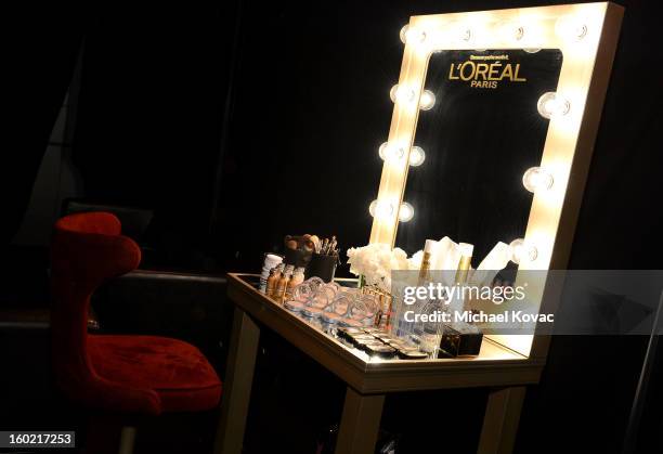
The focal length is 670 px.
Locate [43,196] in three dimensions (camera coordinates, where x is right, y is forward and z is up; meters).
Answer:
(-2.32, 5.36, 0.24)

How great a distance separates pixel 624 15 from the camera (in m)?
1.79

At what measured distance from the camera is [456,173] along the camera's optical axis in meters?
2.22

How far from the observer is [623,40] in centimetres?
178

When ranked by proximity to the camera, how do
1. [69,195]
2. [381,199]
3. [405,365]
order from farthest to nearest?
[69,195] > [381,199] > [405,365]

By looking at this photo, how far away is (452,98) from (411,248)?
55 cm

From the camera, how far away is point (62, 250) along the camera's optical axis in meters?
1.61

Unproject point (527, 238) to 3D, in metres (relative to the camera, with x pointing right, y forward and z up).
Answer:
(0.56, 1.90, -0.03)

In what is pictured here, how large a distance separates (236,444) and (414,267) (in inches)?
37.5

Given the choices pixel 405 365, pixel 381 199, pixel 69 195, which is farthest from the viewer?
pixel 69 195

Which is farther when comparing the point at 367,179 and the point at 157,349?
the point at 367,179

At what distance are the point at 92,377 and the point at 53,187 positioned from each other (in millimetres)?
4107

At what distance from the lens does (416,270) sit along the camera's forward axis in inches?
80.4

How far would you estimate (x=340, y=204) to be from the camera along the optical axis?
9.84 ft

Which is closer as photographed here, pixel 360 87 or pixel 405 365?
pixel 405 365

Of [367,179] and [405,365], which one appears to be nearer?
[405,365]

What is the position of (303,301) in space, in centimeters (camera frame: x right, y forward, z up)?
(-8, 203, -23)

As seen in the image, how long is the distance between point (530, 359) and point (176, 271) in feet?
4.90

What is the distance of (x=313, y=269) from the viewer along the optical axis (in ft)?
7.34

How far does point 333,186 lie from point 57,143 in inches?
128

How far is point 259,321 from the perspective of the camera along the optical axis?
237 cm

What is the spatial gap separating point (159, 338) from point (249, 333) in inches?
13.6

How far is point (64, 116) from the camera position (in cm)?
541
